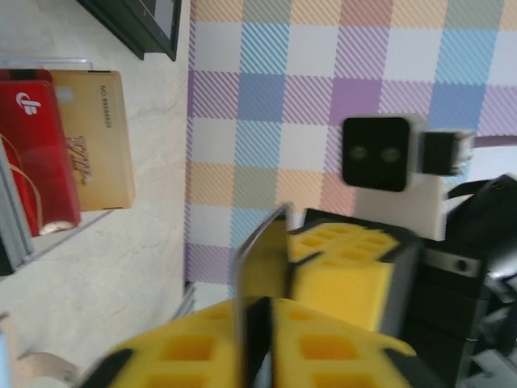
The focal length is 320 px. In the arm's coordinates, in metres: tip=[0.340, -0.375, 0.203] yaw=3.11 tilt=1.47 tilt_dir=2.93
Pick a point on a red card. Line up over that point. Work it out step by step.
Red card: at (29, 154)
Spot straight below the gripper: left of the picture
Error right in the picture ≈ 0.081 m
Error up in the picture ≈ 0.004 m
Picture right, in the arm's axes = (cos(yaw), sin(yaw)) = (cos(3.11), sin(3.11)) = (-1.000, 0.032)
Picture up, in the arm's axes = (-sin(yaw), cos(yaw)) = (-0.032, -1.000)
Move = error right × picture right + error up × picture up = 0.081 × (-1.000, 0.032) + 0.004 × (-0.032, -1.000) = (-0.081, -0.001) m
Target = tip + move = (0.340, -0.375) + (-0.081, -0.001) = (0.259, -0.376) m
Length of the move = √((-0.081)² + (-0.001)²) = 0.081 m
Already lined up (within 0.02 m)? 0.081 ≥ 0.02, so no
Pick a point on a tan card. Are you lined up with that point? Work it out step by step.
Tan card: at (96, 138)
Spot straight below the gripper: left of the picture
Error right in the picture ≈ 0.114 m
Error up in the picture ≈ -0.003 m
Picture right, in the arm's axes = (cos(yaw), sin(yaw)) = (cos(3.11), sin(3.11)) = (-1.000, 0.032)
Picture up, in the arm's axes = (-sin(yaw), cos(yaw)) = (-0.032, -1.000)
Move = error right × picture right + error up × picture up = 0.114 × (-1.000, 0.032) + (-0.003) × (-0.032, -1.000) = (-0.114, 0.007) m
Target = tip + move = (0.340, -0.375) + (-0.114, 0.007) = (0.226, -0.368) m
Length of the move = √((-0.114)² + 0.007²) = 0.114 m
Lined up (within 0.02 m)? 0.114 ≥ 0.02, so no
